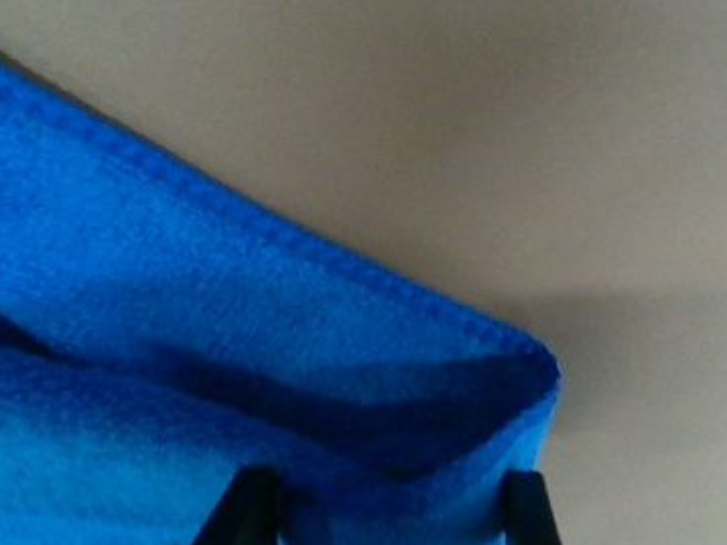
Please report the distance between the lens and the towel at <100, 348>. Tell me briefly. 15.5 cm.
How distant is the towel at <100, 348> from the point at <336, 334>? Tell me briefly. Looks like 4.4 cm.
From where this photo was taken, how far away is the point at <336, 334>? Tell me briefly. 15.7 cm or so.
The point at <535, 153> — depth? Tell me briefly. About 13.6 cm.
